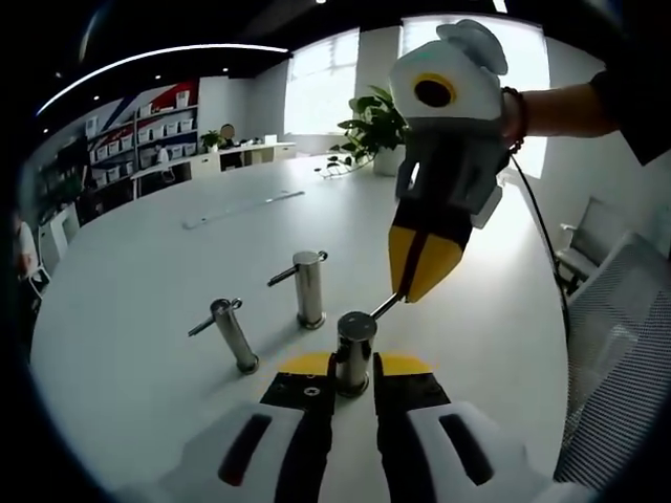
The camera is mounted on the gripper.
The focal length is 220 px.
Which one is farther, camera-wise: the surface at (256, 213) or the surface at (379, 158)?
It would be the surface at (379, 158).
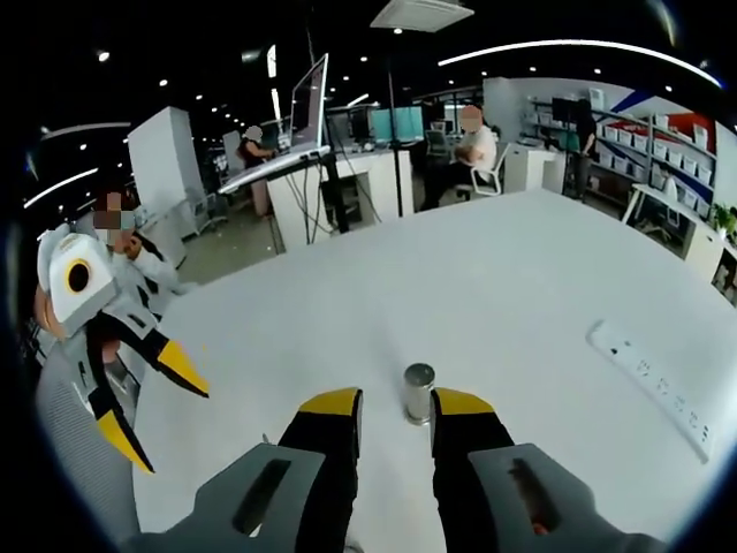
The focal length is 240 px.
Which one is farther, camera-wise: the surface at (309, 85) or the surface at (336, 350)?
It would be the surface at (309, 85).
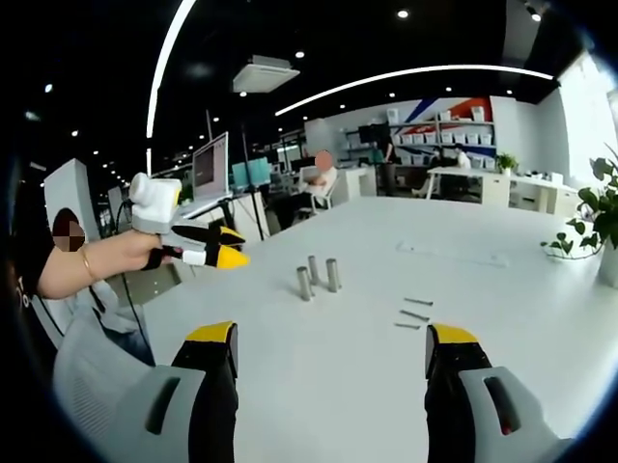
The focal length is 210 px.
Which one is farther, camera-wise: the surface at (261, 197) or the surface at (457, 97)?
It would be the surface at (457, 97).
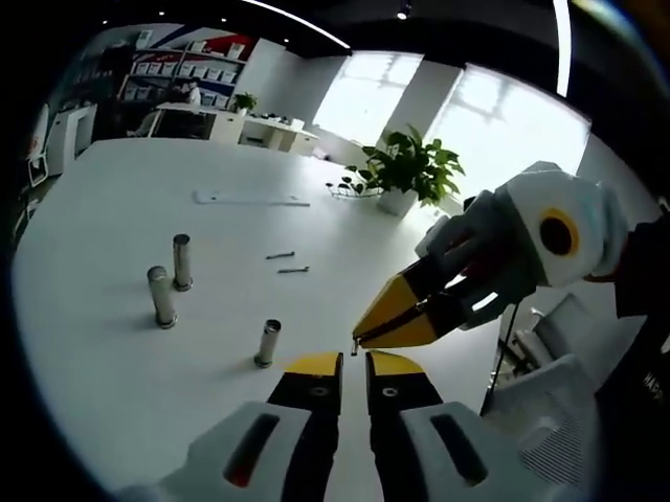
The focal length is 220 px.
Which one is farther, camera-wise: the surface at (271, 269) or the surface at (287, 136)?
It would be the surface at (287, 136).
